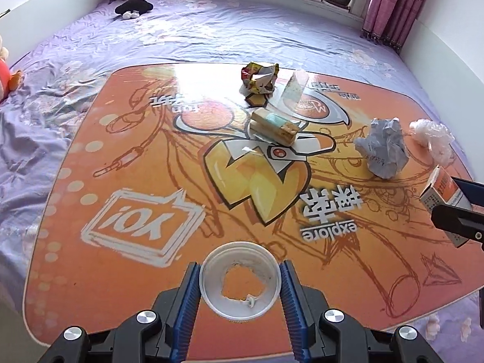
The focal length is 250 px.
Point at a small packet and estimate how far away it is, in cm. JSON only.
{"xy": [275, 128], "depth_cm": 23.8}
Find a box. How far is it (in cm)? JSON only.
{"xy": [437, 189], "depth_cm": 13.5}
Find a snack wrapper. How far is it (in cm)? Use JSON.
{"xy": [261, 75], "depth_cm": 28.7}
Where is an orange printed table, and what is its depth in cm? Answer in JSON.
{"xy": [144, 165], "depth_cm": 21.5}
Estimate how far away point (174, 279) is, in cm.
16.4
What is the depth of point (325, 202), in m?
0.22
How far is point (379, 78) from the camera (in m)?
0.98
